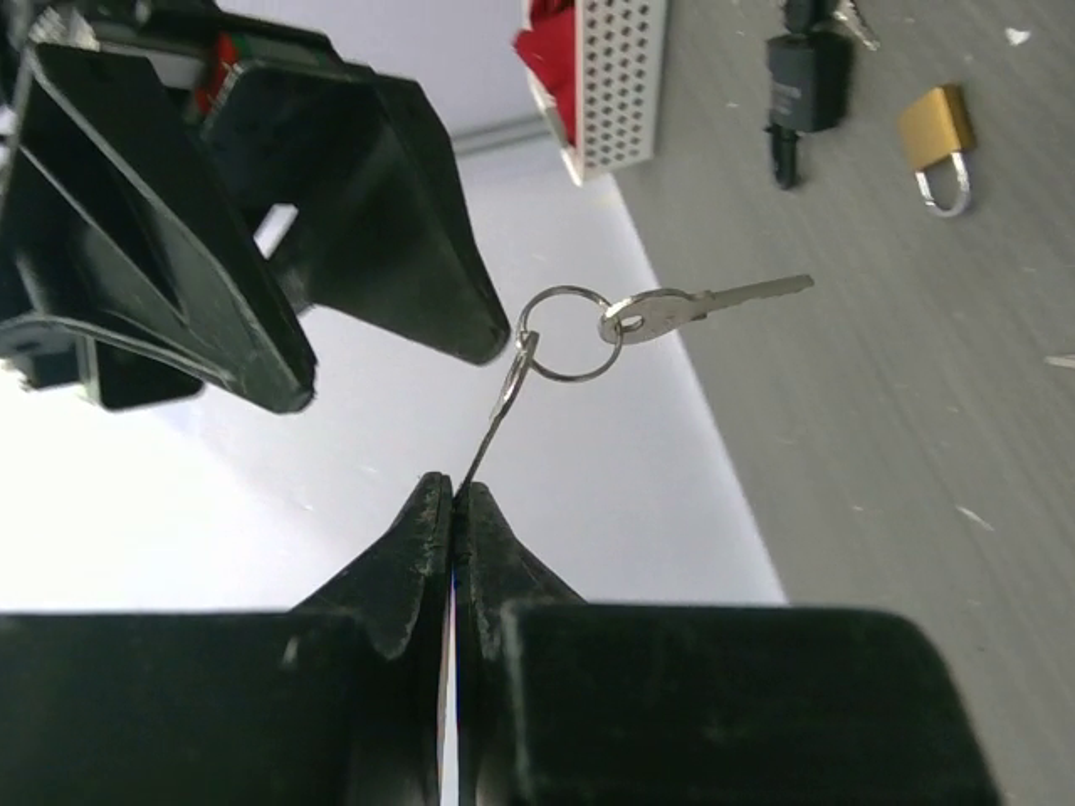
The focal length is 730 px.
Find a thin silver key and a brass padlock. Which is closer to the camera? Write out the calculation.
Thin silver key: pixel (862, 34), depth ≈ 38.7 cm
Brass padlock: pixel (938, 135), depth ≈ 33.6 cm
Depths: 33.6 < 38.7
Answer: brass padlock
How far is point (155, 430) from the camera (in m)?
0.868
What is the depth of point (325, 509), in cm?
80.7
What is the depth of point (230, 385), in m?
0.139
